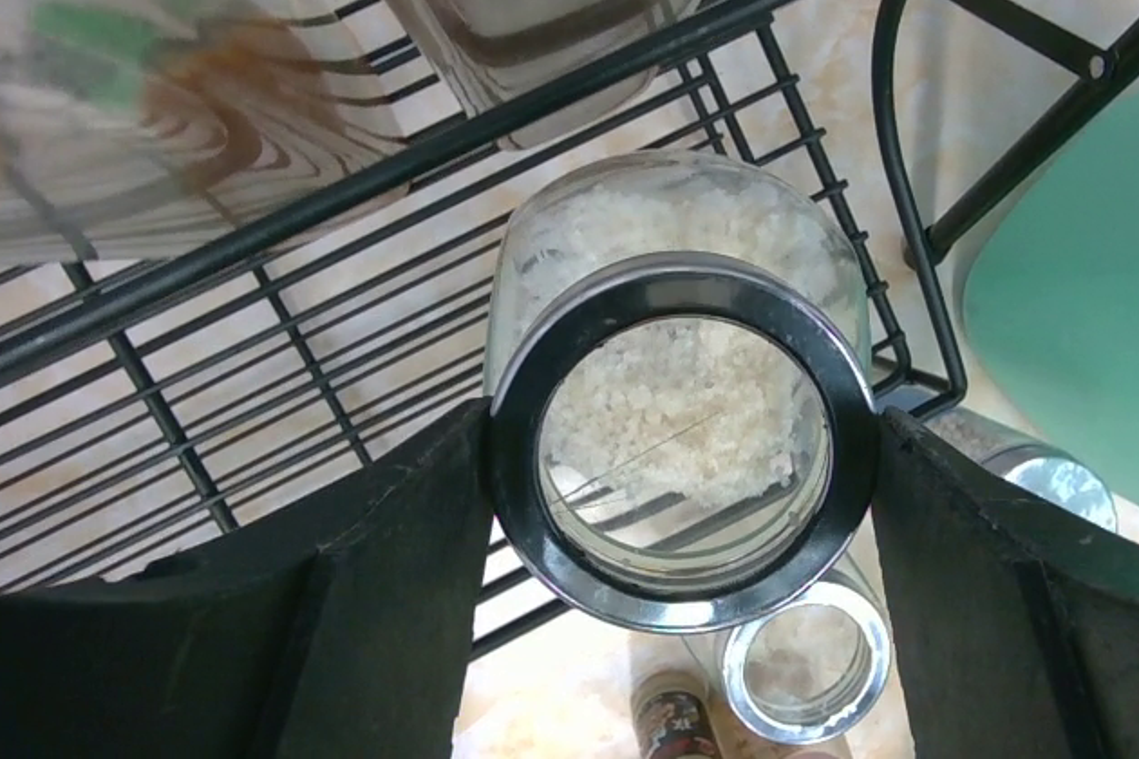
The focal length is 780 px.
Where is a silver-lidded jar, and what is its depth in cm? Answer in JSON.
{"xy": [680, 443], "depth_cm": 14.4}
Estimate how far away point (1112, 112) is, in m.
0.38
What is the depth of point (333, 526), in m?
0.09
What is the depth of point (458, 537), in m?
0.12
